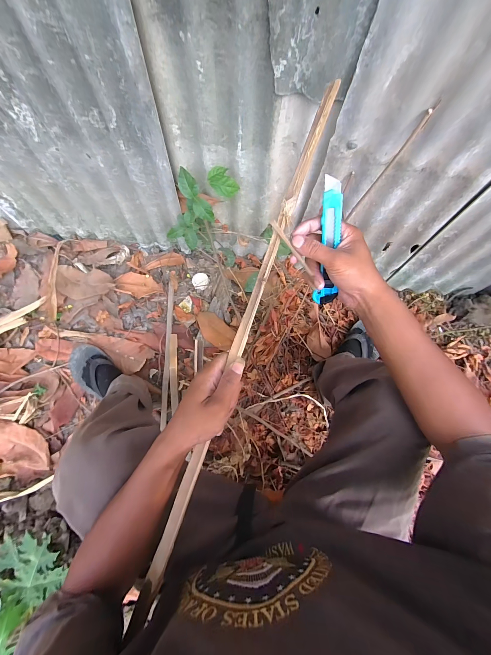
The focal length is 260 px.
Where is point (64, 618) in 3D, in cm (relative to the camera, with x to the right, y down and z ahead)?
(-18.7, 30.2, 26.7)

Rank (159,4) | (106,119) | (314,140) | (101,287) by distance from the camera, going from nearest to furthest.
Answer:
(314,140), (159,4), (106,119), (101,287)

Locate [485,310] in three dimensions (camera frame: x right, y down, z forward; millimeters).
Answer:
(749, -52, 803)

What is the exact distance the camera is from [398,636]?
190 mm

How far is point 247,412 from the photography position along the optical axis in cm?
75.6

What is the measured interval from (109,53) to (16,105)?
0.843 feet

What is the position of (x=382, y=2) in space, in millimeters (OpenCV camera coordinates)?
(189, -449, 355)

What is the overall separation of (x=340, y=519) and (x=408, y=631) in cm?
23.6

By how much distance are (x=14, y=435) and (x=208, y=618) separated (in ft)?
2.593

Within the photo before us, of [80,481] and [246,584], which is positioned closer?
[246,584]

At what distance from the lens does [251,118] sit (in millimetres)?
529

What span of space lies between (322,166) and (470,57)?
25.8 centimetres

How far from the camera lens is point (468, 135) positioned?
475 millimetres

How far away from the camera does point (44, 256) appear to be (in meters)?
0.905

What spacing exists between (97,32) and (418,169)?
24.59 inches

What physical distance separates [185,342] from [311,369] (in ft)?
1.339

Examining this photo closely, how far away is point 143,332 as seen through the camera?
2.729 feet

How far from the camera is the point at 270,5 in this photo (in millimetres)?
380

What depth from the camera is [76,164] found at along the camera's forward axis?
0.626 meters

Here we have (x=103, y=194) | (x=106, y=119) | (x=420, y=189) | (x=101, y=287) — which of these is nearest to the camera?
(x=106, y=119)

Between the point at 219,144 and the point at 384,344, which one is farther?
the point at 219,144

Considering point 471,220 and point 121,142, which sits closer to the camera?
point 121,142

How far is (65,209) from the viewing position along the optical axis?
2.625 ft
